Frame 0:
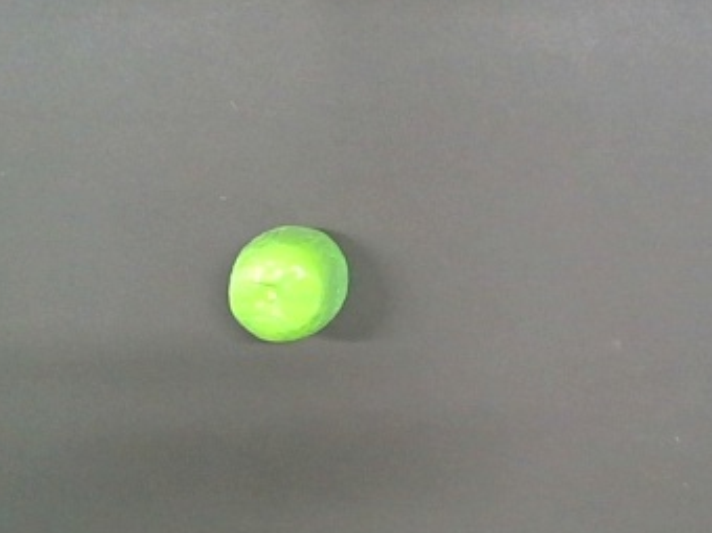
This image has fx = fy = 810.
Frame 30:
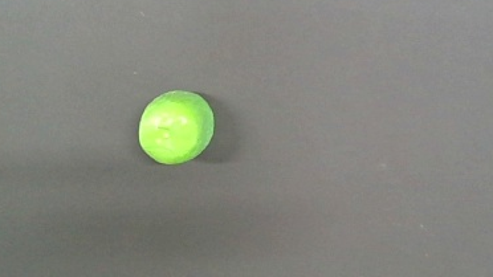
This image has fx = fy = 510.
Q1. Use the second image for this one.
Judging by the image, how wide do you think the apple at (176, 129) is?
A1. around 7.7 cm

